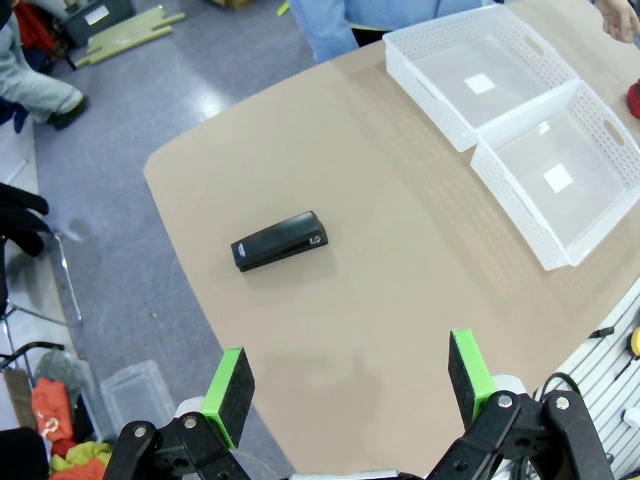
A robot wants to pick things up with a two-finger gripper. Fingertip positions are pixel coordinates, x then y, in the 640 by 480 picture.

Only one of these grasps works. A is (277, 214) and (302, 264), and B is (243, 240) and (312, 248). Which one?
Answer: A

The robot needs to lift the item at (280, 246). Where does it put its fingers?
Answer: [[269, 222], [291, 264]]

